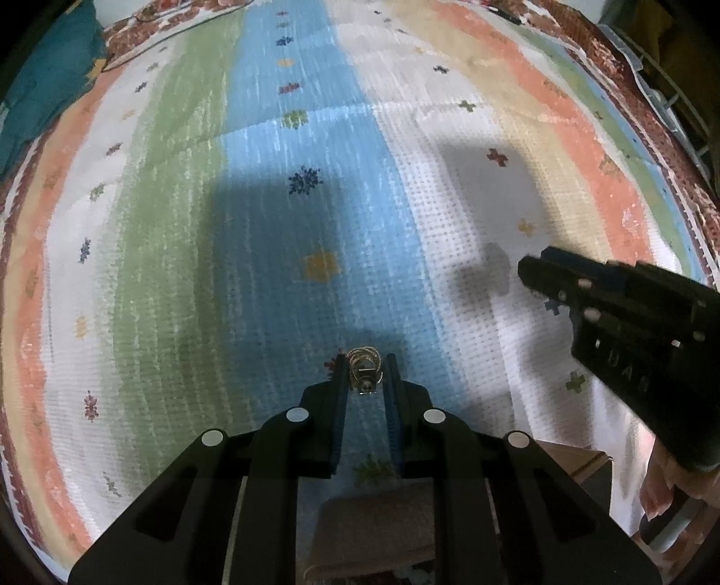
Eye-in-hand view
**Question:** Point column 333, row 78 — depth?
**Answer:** From the lens, point column 333, row 78 is about 188 millimeters away.

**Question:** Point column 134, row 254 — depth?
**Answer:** From the lens, point column 134, row 254 is about 138 millimeters away.

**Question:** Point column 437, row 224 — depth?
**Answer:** From the lens, point column 437, row 224 is about 161 millimeters away.

